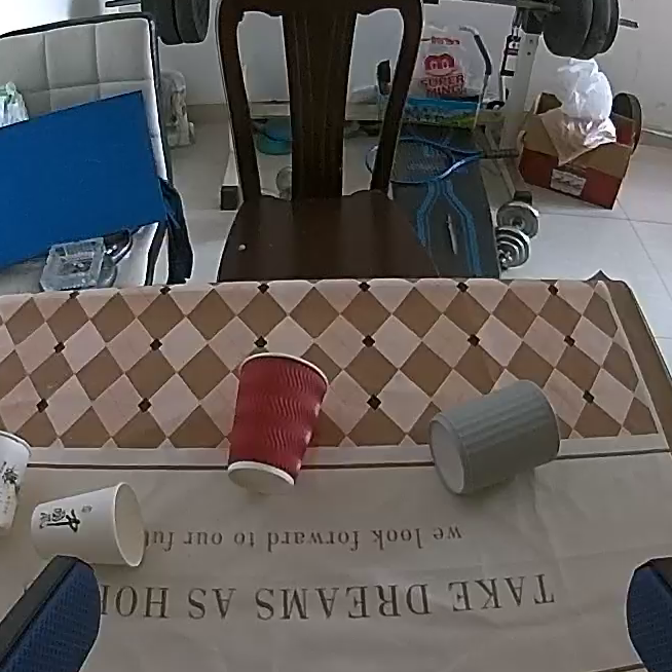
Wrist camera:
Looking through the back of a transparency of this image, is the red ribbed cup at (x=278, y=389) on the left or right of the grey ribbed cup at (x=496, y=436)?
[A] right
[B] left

[A] right

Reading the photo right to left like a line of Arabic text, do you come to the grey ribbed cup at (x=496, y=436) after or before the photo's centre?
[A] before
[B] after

[A] before

